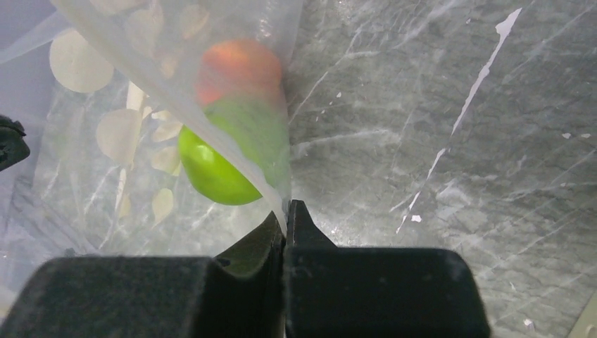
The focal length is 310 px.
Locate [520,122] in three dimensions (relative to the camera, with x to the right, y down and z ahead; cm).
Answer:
(16.3, -3.4, 22.8)

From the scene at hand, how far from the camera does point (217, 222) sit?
0.343m

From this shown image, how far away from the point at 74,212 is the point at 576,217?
1.894 ft

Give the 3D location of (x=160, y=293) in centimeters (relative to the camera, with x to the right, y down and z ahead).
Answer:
(-1.5, 1.3, 3.1)

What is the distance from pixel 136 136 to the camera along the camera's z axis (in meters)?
0.381

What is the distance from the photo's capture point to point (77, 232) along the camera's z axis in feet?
1.446

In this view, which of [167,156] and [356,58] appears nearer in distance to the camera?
[356,58]

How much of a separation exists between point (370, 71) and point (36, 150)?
1.696 feet

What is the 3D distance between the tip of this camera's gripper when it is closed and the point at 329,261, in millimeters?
116

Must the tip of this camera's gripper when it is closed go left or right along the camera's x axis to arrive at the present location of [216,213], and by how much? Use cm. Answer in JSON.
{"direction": "left", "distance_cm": 9.2}

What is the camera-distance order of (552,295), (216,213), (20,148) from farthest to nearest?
(216,213) → (552,295) → (20,148)

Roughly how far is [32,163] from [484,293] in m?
0.629

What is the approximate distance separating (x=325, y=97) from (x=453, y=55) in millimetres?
110

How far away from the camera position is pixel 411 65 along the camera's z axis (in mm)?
254

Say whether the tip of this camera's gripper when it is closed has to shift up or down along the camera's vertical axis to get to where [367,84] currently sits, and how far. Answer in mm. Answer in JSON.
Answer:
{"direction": "up", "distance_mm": 92}

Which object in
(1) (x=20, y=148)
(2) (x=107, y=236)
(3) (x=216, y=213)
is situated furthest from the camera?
(2) (x=107, y=236)

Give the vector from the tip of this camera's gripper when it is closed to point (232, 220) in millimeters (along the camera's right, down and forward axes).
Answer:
(-72, 39, 185)

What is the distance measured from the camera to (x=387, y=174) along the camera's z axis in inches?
10.54

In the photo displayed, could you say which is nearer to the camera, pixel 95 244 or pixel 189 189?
pixel 189 189

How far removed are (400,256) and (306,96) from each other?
10.61 inches

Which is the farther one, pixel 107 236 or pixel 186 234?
pixel 107 236

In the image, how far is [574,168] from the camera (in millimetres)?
217

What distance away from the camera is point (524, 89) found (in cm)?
22.6

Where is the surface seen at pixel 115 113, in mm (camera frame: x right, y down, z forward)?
(-245, -71, 394)

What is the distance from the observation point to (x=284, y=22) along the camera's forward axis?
295mm

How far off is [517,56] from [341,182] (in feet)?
0.553

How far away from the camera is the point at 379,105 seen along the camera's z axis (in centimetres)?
26.6
